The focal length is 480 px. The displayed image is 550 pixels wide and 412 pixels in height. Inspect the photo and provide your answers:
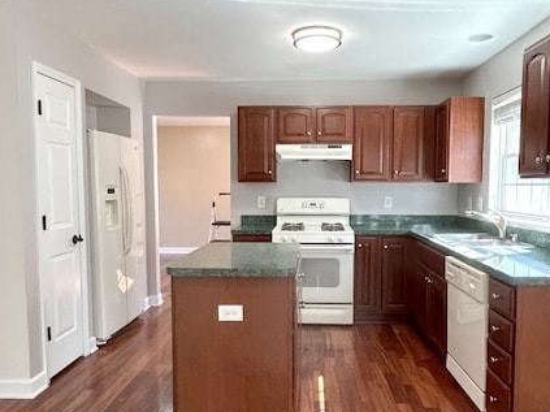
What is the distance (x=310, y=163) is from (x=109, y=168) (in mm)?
2116

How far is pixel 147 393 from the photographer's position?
3101mm

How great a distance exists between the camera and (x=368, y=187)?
5.29 metres

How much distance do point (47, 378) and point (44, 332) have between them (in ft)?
1.06

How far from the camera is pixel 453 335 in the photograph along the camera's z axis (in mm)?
3263

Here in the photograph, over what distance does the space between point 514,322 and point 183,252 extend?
23.4ft

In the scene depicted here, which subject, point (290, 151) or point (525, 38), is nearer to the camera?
point (525, 38)

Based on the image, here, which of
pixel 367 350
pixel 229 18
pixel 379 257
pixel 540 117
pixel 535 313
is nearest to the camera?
pixel 535 313

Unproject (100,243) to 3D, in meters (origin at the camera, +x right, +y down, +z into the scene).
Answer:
(-1.48, 0.33, 4.10)

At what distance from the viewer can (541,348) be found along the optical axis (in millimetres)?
2243

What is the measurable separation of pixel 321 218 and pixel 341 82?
1.48 meters

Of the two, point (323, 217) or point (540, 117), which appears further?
point (323, 217)

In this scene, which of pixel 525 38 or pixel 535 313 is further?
pixel 525 38

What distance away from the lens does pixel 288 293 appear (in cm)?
246

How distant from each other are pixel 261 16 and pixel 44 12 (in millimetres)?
1414

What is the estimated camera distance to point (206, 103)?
5.32m

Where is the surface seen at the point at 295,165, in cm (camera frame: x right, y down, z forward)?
(23, -44, 533)

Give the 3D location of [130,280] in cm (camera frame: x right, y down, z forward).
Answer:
(-141, 73, 467)

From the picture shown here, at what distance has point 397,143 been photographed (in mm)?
4916

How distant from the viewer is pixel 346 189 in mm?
5314

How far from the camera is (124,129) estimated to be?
5004 mm

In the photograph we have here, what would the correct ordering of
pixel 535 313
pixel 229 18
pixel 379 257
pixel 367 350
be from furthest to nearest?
pixel 379 257 > pixel 367 350 > pixel 229 18 > pixel 535 313

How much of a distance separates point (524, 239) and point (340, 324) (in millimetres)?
1858
